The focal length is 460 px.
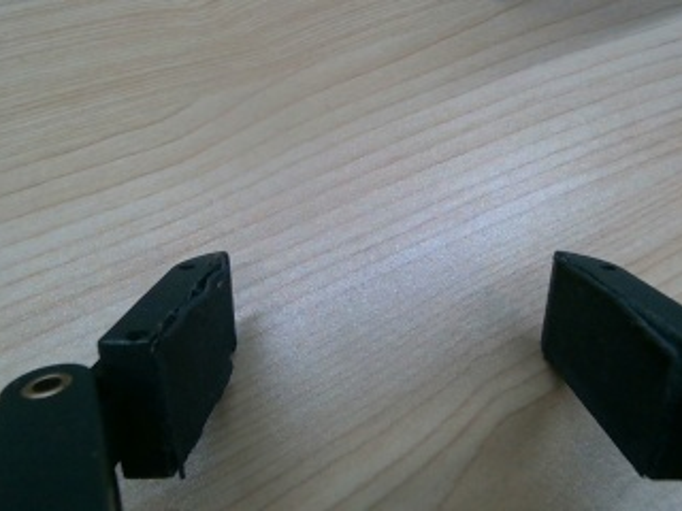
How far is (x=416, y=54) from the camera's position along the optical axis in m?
0.154

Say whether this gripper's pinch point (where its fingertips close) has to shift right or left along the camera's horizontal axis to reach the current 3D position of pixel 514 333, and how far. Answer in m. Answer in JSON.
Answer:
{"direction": "right", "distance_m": 0.030}

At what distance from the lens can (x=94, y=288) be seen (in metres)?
0.114

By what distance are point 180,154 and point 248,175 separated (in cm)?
2.2

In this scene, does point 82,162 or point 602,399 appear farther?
point 82,162

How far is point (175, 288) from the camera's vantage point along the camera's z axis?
78 millimetres

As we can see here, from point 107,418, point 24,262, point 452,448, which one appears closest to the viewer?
point 107,418

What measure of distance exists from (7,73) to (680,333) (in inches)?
7.65

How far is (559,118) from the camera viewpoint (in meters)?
0.139

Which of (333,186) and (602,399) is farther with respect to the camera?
(333,186)

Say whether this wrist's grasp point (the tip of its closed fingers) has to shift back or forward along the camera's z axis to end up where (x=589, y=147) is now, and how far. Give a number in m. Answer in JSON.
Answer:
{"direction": "forward", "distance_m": 0.020}

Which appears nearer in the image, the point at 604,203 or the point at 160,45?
the point at 604,203

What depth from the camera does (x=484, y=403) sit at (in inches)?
3.90

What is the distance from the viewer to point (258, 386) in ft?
0.333

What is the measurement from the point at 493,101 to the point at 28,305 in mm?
140

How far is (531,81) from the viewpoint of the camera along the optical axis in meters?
0.147

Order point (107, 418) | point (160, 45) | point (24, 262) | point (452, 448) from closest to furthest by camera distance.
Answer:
point (107, 418)
point (452, 448)
point (24, 262)
point (160, 45)

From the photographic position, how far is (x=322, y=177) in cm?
12.9

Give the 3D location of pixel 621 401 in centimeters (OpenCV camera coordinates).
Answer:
(4.3, 2.2, 6.9)

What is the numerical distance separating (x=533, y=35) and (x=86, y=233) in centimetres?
15.6

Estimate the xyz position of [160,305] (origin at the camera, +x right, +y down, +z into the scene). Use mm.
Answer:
(-28, 8, 73)

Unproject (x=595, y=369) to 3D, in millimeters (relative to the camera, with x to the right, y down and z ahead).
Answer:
(42, 19, 76)

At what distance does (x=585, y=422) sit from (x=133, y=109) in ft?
0.488

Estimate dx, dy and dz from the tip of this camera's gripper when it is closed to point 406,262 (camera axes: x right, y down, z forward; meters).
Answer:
(0.006, -0.006, 0.002)

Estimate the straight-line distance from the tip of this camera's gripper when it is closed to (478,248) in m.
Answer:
0.027

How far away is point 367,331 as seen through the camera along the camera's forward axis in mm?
107

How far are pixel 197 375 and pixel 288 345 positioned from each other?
32 mm
